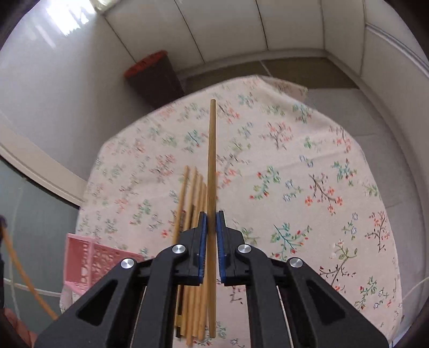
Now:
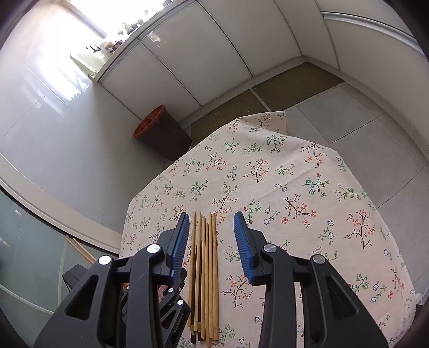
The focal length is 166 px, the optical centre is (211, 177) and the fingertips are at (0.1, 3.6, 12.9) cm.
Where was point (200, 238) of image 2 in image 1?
[192, 202]
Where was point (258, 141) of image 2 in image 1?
[281, 104]
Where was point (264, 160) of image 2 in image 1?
[286, 126]
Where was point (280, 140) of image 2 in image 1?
[308, 110]
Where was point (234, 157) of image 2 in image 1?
[249, 113]
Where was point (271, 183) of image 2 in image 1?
[295, 154]
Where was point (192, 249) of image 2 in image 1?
[178, 215]
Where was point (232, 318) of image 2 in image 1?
[225, 315]
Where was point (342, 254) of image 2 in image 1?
[361, 253]
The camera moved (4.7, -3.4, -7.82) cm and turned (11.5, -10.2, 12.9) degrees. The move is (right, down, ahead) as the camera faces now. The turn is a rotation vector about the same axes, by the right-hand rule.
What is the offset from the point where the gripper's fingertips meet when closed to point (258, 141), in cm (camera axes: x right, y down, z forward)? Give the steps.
Match in image 1: (281, 104)
Lens distortion: too large to triangulate
Depth ≈ 33.5 cm
Right of the camera ≈ 9.8 cm
Down from the camera ≈ -7.6 cm
From the fingertips = (right, down, depth) - fingertips = (9.8, -7.6, 33.5) - (0.1, 3.6, 12.9) = (9.7, -11.2, 20.6) cm
If I closed now, would that point be between the fingertips? no
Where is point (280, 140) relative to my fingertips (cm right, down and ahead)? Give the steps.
Match in image 1: (308, 110)
Lens distortion: too large to triangulate
Depth ≈ 30.3 cm
Right of the camera ≈ 13.6 cm
Down from the camera ≈ -7.4 cm
From the fingertips = (right, down, depth) - fingertips = (13.6, -7.4, 30.3) - (0.1, 3.6, 12.9) = (13.5, -11.0, 17.4) cm
If I closed now, would that point be between the fingertips? no
